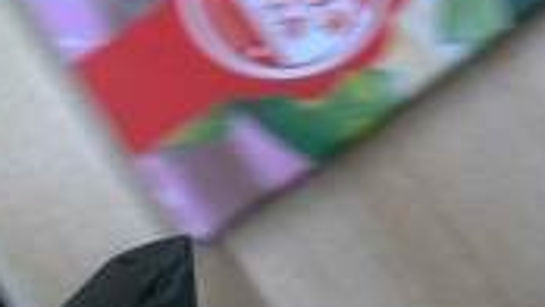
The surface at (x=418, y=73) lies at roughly 11 cm from the camera.
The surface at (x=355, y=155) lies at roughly 11 cm from the camera.
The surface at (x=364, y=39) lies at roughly 11 cm from the camera.
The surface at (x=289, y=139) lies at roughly 11 cm from the camera.
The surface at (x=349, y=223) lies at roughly 11 cm from the camera.
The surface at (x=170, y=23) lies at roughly 12 cm from the camera.
